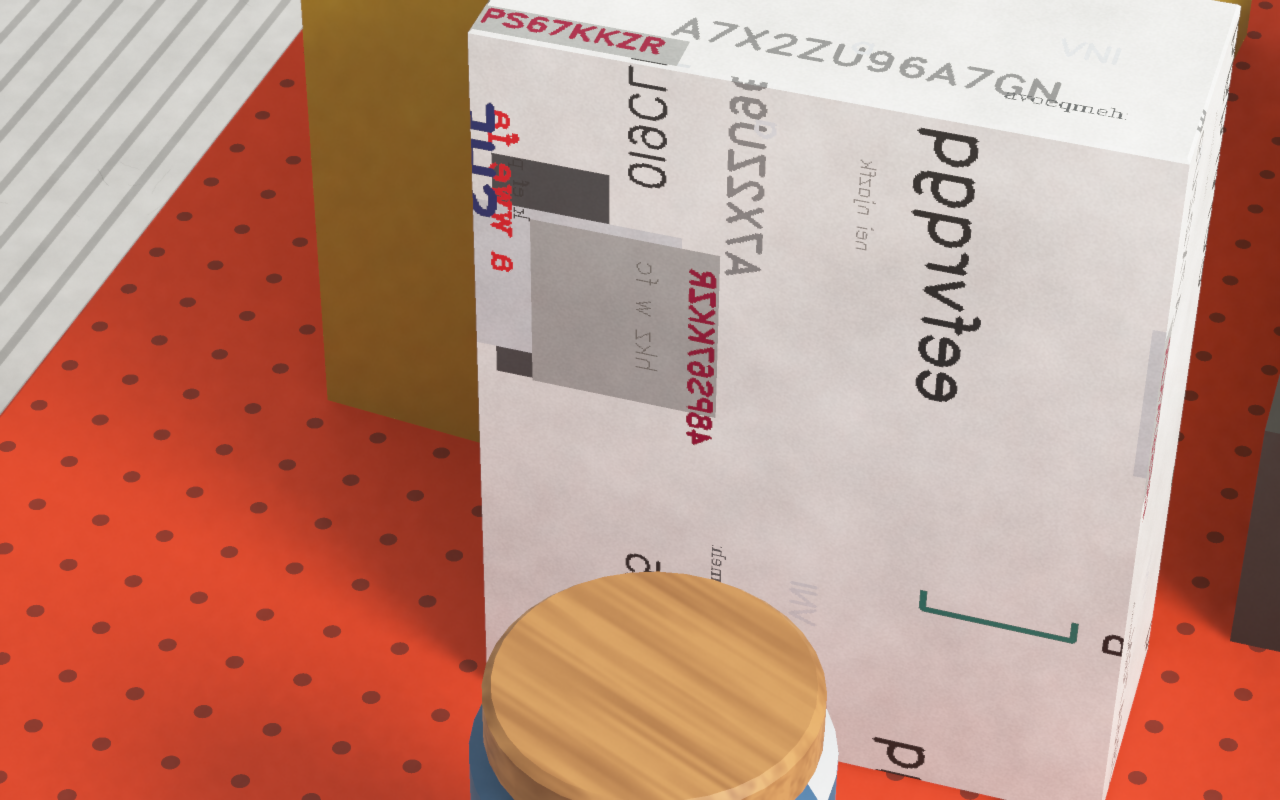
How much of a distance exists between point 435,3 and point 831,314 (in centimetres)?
16.3

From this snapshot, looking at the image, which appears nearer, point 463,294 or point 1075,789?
point 1075,789

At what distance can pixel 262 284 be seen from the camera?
102.6cm

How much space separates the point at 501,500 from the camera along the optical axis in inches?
33.37

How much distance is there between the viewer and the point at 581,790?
2.256 feet

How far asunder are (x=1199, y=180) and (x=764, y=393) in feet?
0.384

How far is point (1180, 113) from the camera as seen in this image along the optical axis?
73.5cm

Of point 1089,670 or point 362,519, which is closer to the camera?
point 1089,670

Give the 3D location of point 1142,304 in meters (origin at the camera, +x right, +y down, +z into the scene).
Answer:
(0.113, -0.022, 0.748)

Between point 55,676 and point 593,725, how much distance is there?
0.788 ft

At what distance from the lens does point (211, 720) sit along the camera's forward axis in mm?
879

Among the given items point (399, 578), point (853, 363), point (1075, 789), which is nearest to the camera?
point (853, 363)

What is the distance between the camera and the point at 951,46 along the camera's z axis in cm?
75.5

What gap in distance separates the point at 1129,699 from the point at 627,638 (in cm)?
20.1

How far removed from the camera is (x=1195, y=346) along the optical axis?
1005 mm

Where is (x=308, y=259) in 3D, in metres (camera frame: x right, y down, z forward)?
(-0.103, -0.044, 1.036)

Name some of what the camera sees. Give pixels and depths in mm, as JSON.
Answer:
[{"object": "box", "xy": [855, 339], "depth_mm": 780}]

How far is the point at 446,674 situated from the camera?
2.932 ft
